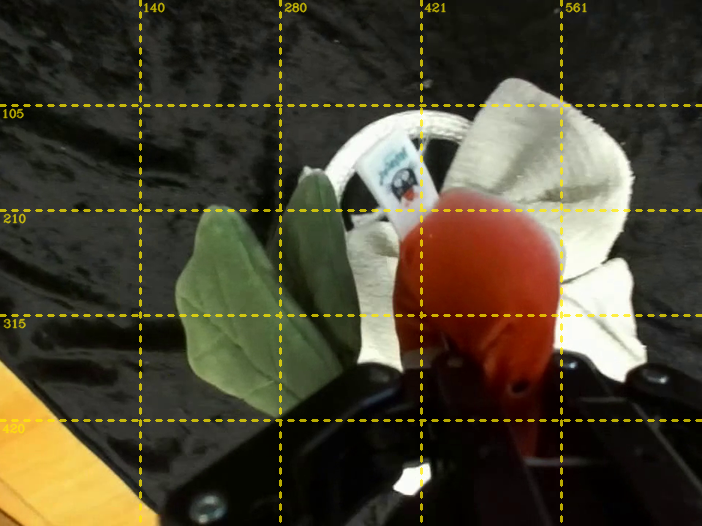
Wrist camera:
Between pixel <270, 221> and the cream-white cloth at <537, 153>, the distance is 150 mm.
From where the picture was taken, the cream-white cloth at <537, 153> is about 249 mm away.
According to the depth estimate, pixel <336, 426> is 103 mm from the camera.
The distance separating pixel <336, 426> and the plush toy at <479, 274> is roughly 53 mm.
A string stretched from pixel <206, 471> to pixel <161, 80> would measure 247 mm.
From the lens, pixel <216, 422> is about 364 mm away.
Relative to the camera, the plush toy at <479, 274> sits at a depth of 131 mm.
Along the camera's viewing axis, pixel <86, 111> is 297 mm out.
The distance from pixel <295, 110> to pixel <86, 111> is 113 mm.
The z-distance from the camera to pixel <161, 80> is 288 mm.
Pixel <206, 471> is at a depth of 93 mm.
